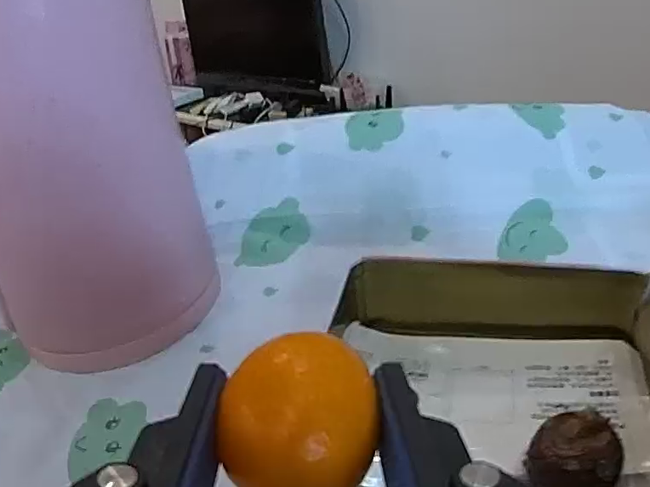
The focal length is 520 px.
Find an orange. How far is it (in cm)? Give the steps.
Location: (297, 423)
Endpoints: (216, 421), (379, 421)
Apparent size = 379 - 216 = 163 px
True size: about 3.2 cm
Depth = focal length * true size / apparent size = 520 * 3.2 / 163 = 10.2 cm
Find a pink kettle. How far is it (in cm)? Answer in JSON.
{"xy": [27, 32], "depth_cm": 18.9}
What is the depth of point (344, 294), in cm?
22.6
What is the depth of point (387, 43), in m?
1.600
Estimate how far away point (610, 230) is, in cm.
31.3
